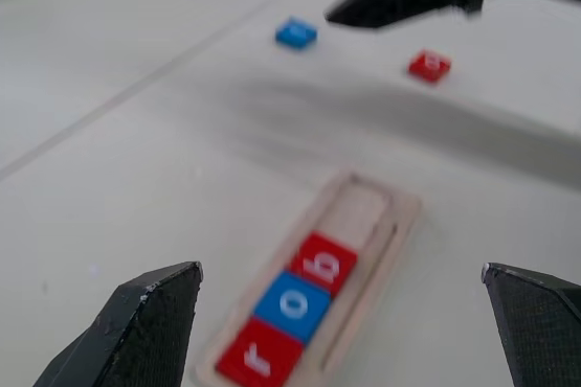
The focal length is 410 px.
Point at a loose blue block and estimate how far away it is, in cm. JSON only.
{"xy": [296, 33], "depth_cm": 38.3}
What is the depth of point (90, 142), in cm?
28.1
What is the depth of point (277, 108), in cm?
32.7
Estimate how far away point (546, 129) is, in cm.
35.0
